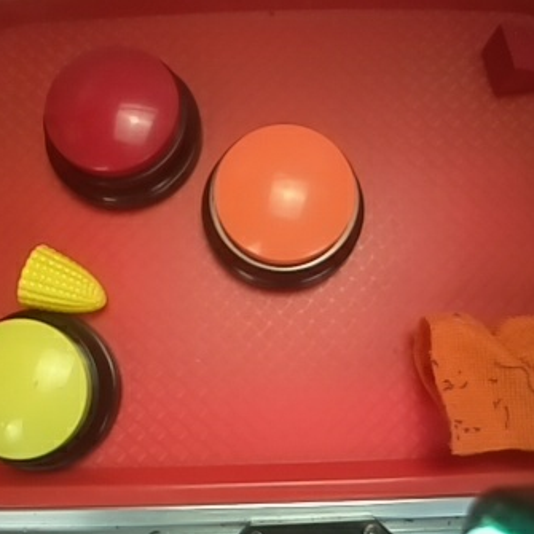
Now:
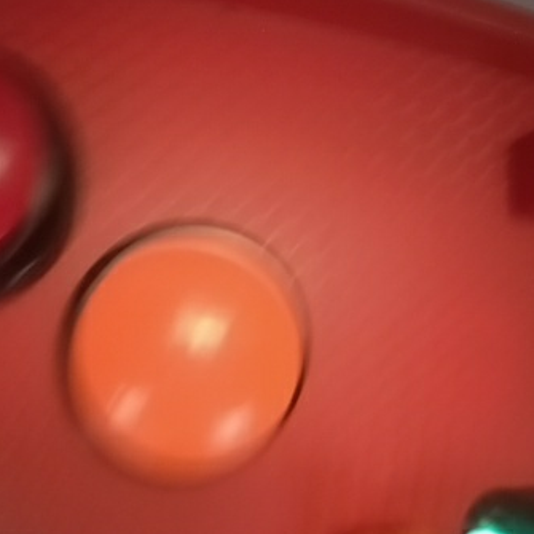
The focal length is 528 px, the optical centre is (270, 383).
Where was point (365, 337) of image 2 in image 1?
[402, 192]
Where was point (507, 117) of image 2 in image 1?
[474, 38]
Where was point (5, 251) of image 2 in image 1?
[168, 154]
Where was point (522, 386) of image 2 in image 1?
[531, 213]
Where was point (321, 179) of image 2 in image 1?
[352, 99]
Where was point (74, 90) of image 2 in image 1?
[190, 76]
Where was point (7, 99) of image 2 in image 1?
[160, 70]
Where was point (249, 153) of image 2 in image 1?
[302, 92]
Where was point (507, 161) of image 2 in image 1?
[481, 65]
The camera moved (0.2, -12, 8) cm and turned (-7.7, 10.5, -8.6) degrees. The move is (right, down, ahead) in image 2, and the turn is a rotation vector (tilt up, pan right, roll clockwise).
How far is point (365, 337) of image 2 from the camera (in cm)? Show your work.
Same point in image 1: (402, 192)
Lens distortion: small
Without the rotation = (402, 192) rotated by (7.7, -10.5, 8.6) degrees = (340, 131)
Shift in y = 131 - 337 = -206 px
Pixels from centre = 131 - 383 = -252 px
Depth = (focal length * move down - pixels from centre * move ahead) / shift = (528 * (-12) - (-252) * 8) / (-206) = (-6336 - (-2016)) / (-206) = -4320 / (-206) = 21.0 cm
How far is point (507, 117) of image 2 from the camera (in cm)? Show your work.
Same point in image 1: (474, 38)
Lens distortion: too large to triangulate
Estimated depth ~ 21.4 cm
